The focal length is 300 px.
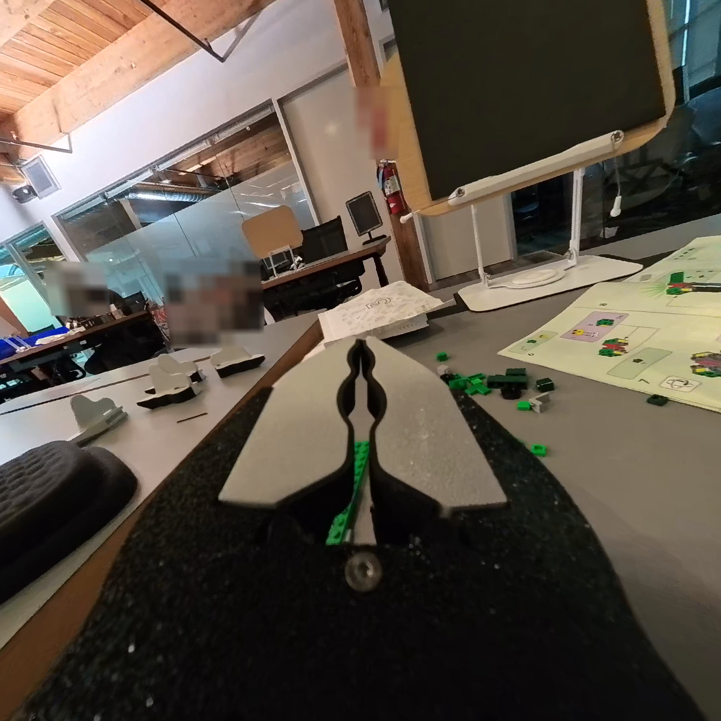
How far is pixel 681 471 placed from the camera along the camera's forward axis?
157 millimetres

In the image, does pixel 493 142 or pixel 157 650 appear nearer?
pixel 157 650

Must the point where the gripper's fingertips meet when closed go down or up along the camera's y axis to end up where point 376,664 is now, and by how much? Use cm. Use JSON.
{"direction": "down", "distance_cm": 5.0}

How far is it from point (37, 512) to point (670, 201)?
3591 mm

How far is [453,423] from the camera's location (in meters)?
0.084

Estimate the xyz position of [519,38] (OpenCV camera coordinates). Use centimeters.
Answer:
(20.9, -42.4, 39.7)

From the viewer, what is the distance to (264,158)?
3.633 m

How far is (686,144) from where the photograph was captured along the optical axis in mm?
2675

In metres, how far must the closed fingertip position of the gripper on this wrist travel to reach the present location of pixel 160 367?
0.393

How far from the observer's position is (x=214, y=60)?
3.234 metres

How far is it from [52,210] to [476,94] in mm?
6213

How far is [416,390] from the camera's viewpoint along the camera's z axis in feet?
0.312

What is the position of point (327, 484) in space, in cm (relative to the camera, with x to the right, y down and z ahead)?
(-0.7, 2.8, 6.8)

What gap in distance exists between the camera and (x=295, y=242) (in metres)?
1.885

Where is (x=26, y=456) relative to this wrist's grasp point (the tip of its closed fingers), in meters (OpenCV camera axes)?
(-0.315, 0.099, 0.141)

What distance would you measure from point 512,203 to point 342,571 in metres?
4.210

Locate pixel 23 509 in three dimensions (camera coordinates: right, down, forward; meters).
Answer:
(-0.217, 0.096, 0.195)

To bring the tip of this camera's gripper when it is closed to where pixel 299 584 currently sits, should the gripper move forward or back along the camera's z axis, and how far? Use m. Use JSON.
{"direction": "back", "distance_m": 0.096}

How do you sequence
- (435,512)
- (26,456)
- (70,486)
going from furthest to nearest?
(26,456) → (70,486) → (435,512)

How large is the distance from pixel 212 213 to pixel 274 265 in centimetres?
278.2

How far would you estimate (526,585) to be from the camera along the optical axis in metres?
0.048

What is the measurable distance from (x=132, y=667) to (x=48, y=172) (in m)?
6.296

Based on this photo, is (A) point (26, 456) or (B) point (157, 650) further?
(A) point (26, 456)

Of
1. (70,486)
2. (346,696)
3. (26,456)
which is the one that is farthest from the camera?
(26,456)

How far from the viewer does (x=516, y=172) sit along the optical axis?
1.344ft

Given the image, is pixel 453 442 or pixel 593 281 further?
pixel 593 281

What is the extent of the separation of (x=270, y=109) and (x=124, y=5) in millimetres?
1477
